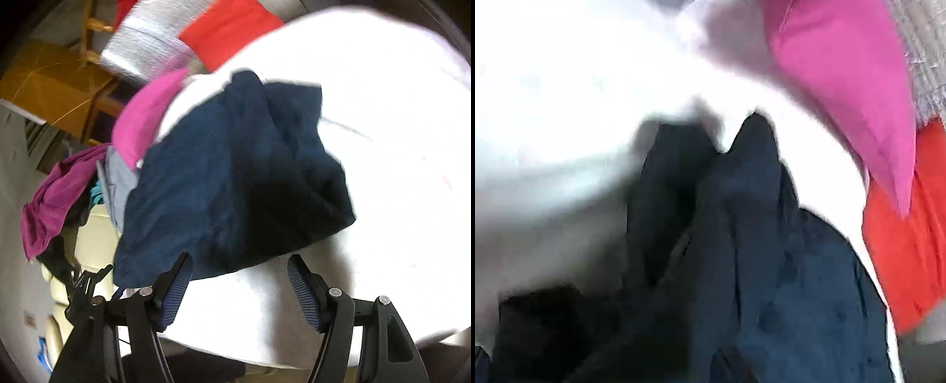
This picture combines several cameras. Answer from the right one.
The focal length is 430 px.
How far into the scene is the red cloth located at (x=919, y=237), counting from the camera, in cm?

89.5 centimetres.

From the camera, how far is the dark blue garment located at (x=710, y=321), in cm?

15.9 centimetres.

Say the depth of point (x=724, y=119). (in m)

0.416 metres.

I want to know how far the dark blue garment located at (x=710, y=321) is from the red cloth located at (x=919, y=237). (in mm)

879 millimetres.

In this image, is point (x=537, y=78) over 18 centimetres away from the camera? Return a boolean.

True

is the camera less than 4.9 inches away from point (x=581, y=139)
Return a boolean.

False

